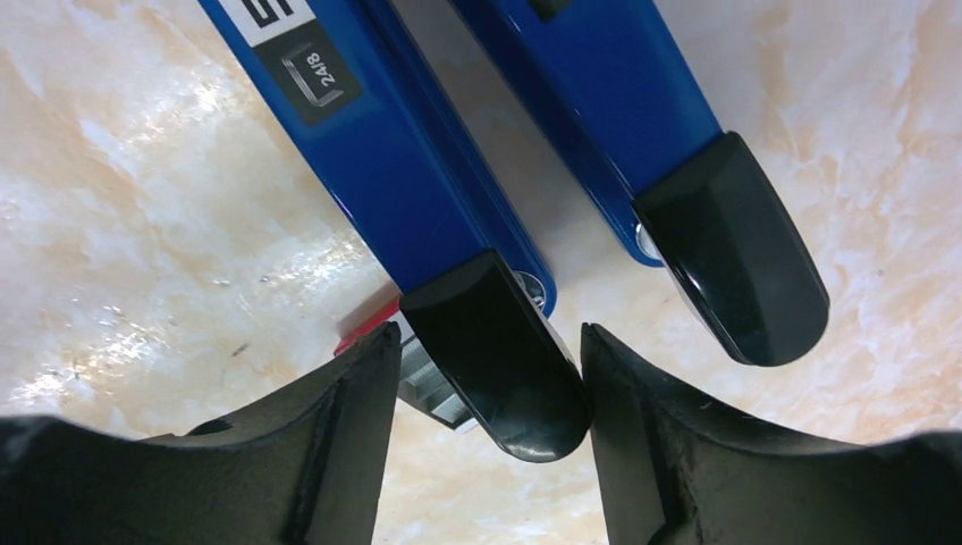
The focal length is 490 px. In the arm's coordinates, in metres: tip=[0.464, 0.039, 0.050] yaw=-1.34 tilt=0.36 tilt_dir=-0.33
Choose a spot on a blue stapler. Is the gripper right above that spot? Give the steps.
Blue stapler: pixel (386, 170)
Going straight down, the gripper lands at: (489, 336)
Error right in the image ≈ -0.025 m
Error up in the image ≈ 0.059 m
Image right, in the arm's axes = (cos(yaw), sin(yaw)) = (cos(-1.34), sin(-1.34)) = (0.229, -0.973)
Image up, in the arm's axes = (-sin(yaw), cos(yaw)) = (0.973, 0.229)
Move = error right · image right + error up · image up = -0.025 · (0.229, -0.973) + 0.059 · (0.973, 0.229) = (0.052, 0.038) m
New position = tip + move = (0.464, 0.039) + (0.052, 0.038) = (0.516, 0.077) m
Distance to move = √(0.052² + 0.038²) = 0.064 m
Lined up (within 0.02 m)? 0.064 ≥ 0.02, so no
